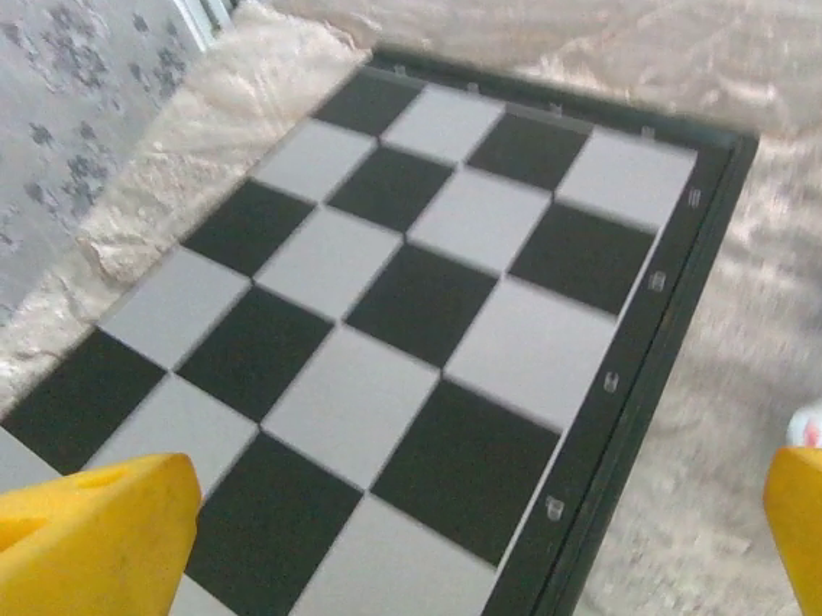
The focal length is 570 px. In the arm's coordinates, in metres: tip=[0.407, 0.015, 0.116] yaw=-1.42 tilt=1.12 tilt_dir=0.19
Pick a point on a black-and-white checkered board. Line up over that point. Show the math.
Black-and-white checkered board: at (374, 341)
Where the gripper would land: (500, 562)
Gap right in the picture ≈ -0.039 m
Gap up in the picture ≈ 0.065 m
Picture right, in the arm's axes = (cos(yaw), sin(yaw)) = (cos(-1.42), sin(-1.42)) = (0.150, -0.989)
Picture up, in the arm's axes = (-sin(yaw), cos(yaw)) = (0.989, 0.150)
Move = gap right * picture right + gap up * picture up = -0.039 * (0.150, -0.989) + 0.065 * (0.989, 0.150) = (0.058, 0.048) m
Target = tip + move = (0.407, 0.015) + (0.058, 0.048) = (0.465, 0.063) m
Length of the move = sqrt(0.058^2 + 0.048^2) = 0.075 m
Lined up to begin with (within 0.02 m)? 0.075 >= 0.02, so no
